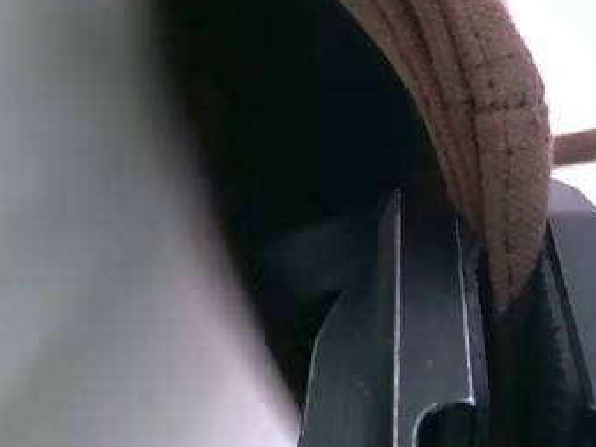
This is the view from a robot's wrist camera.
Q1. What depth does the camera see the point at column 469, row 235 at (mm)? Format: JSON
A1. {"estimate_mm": 71}

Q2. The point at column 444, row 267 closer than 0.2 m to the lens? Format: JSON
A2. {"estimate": true}

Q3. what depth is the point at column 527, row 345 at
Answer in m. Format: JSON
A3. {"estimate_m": 0.070}

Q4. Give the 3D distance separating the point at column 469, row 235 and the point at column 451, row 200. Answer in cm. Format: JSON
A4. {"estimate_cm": 0.5}

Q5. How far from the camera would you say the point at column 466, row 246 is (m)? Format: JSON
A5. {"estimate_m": 0.070}

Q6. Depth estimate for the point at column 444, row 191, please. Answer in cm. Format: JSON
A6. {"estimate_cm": 7.9}

